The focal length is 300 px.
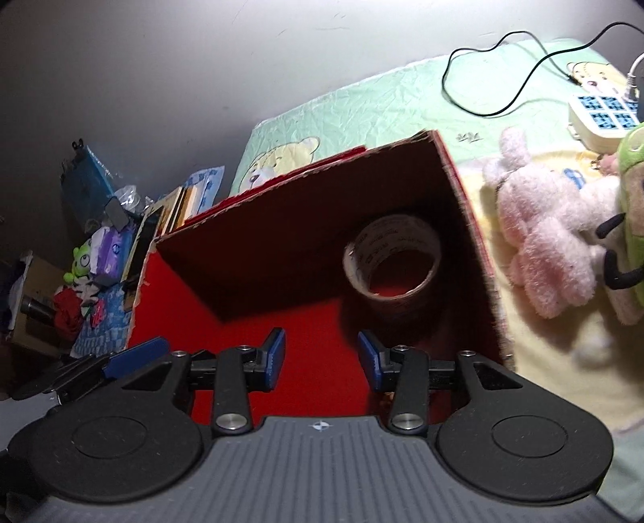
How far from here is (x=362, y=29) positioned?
0.38 meters

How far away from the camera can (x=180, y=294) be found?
0.27 metres

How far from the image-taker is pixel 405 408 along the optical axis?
2.43 inches

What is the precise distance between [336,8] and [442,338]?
1.576 feet

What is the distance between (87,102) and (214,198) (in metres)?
0.42

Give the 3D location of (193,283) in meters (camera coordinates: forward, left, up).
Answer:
(0.291, 0.134, -0.023)

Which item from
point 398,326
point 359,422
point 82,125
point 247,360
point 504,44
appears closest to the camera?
point 359,422

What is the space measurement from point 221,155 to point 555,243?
25.24 inches

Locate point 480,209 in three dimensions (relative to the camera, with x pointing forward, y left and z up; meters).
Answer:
(0.265, -0.156, 0.051)

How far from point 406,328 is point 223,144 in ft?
1.81

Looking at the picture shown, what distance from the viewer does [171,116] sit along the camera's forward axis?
52.3 centimetres

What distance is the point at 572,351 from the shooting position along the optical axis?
166 mm

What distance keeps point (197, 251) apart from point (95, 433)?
247 millimetres

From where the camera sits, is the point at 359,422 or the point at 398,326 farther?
the point at 398,326

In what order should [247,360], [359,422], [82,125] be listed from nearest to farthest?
1. [359,422]
2. [247,360]
3. [82,125]

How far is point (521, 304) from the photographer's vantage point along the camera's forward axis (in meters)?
0.20

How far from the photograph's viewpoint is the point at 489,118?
317mm

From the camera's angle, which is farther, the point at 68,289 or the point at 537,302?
the point at 68,289

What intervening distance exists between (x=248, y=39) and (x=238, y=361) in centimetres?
52.0

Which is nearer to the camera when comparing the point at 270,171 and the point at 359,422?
the point at 359,422

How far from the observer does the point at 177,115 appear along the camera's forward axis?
52.2 cm

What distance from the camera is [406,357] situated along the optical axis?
0.09m

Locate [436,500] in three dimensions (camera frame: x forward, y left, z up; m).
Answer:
(0.034, -0.018, -0.038)
